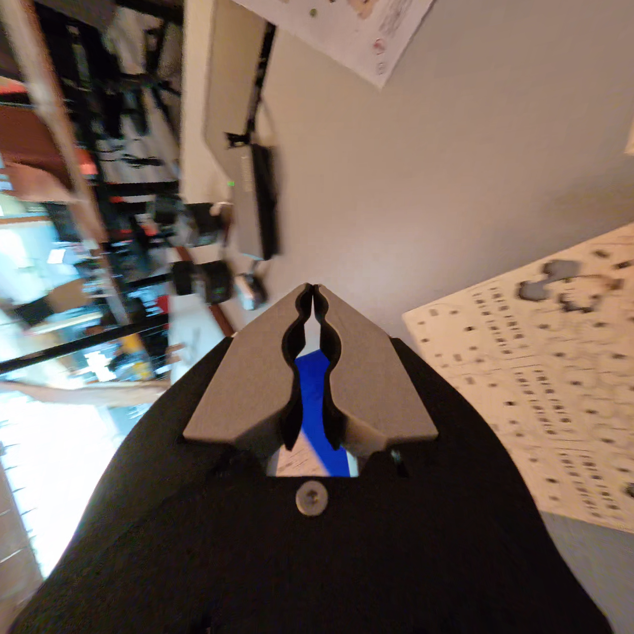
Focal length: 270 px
From the viewpoint of this photo, pixel (x=415, y=401) is 7.4 centimeters away.
The distance between the lens and pixel (x=58, y=2) is 13.7 centimeters.
Depth-wise, of pixel (x=64, y=103) and pixel (x=577, y=453), the nearer is pixel (x=577, y=453).
The picture puts pixel (x=500, y=425) at a depth of 20.8 centimeters.
Measured from the camera, pixel (x=402, y=350) is 9.2 centimeters away.
